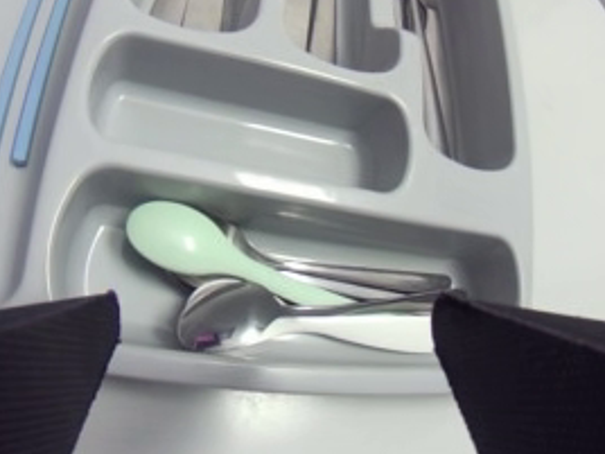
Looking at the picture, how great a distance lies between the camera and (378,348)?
21.4 centimetres

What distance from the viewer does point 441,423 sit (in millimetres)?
223

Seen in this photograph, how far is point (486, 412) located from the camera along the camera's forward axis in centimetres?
9.1

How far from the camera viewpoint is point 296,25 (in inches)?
9.83

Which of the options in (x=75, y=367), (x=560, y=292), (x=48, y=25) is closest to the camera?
(x=75, y=367)

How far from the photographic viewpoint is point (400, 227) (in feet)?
0.67

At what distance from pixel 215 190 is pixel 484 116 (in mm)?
149

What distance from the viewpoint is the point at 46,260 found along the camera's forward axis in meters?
0.15

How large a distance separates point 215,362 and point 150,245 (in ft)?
0.15

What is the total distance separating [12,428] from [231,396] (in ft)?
0.43

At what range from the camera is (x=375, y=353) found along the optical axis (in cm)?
21.5

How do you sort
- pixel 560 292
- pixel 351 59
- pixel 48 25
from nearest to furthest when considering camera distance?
pixel 48 25
pixel 351 59
pixel 560 292

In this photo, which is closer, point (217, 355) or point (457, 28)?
point (217, 355)

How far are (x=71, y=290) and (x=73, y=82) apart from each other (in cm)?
7.4

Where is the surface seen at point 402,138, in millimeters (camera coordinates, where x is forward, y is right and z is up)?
(207, 42, 36)

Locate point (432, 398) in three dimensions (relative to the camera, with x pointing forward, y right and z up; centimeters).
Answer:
(22.5, 6.0, -8.0)

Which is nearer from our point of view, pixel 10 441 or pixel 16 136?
pixel 10 441

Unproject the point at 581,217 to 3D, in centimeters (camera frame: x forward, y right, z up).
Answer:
(30.0, 18.1, 0.2)

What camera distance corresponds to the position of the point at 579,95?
338mm

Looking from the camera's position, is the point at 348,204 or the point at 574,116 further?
the point at 574,116

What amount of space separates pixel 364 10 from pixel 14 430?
244mm

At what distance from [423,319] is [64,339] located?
6.70 inches

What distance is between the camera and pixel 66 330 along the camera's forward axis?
3.36 inches
